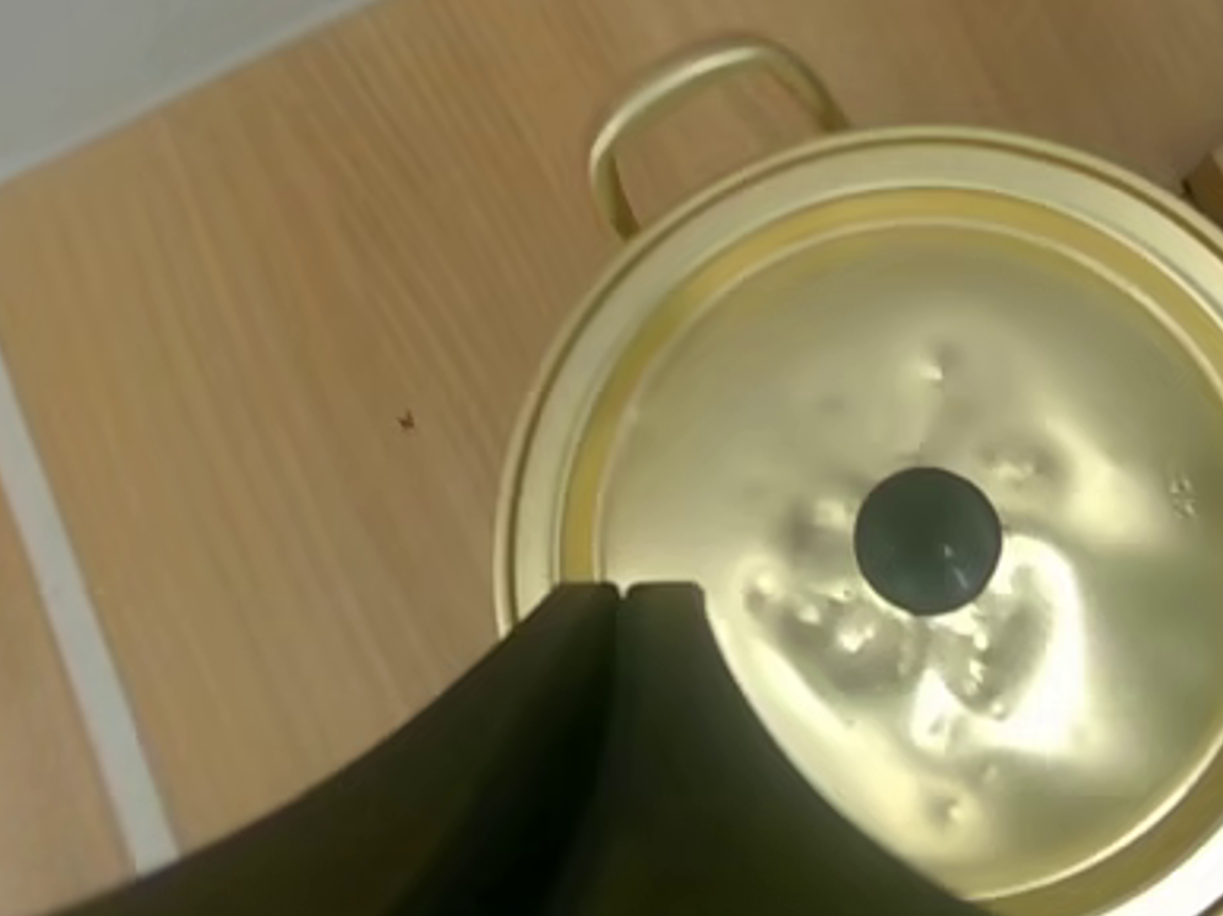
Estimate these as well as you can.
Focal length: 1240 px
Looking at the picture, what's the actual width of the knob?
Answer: ~26 mm.
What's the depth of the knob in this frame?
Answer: ~215 mm.
